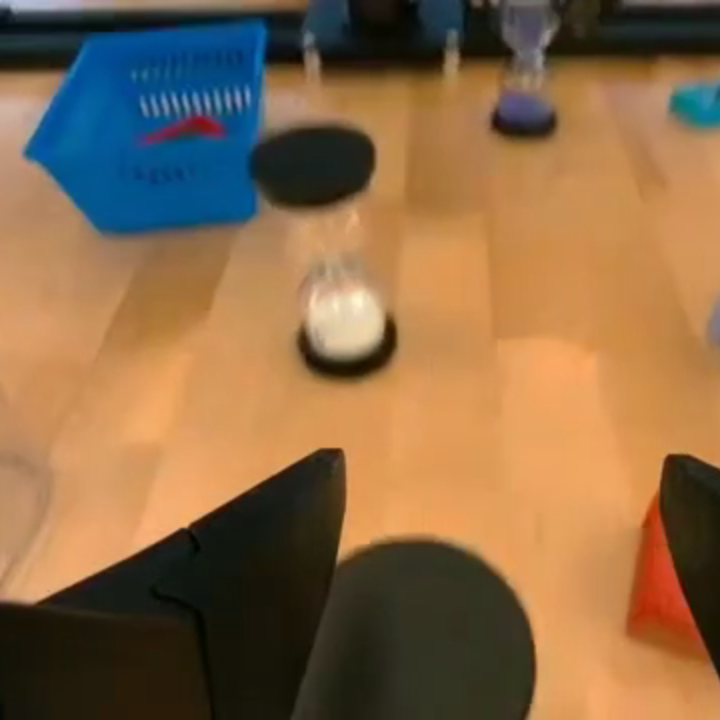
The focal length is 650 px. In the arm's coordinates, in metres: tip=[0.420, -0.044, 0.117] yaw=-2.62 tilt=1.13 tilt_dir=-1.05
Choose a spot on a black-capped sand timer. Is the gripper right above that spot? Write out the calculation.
Black-capped sand timer: at (311, 161)
Spot straight below the gripper: (477, 713)
Offset right in the image: about -0.056 m
Offset up in the image: about 0.151 m
Image right, in the arm's axes = (cos(yaw), sin(yaw)) = (cos(-2.62), sin(-2.62)) = (-0.867, -0.498)
Image up, in the arm's axes = (-sin(yaw), cos(yaw)) = (0.498, -0.867)
Move = offset right * image right + offset up * image up = -0.056 * (-0.867, -0.498) + 0.151 * (0.498, -0.867) = (0.124, -0.103) m
Goal = tip + move = (0.420, -0.044) + (0.124, -0.103) = (0.544, -0.147) m
Length of the move = sqrt(0.124^2 + (-0.103)^2) = 0.161 m
Lined up (within 0.02 m)? 0.161 >= 0.02, so no
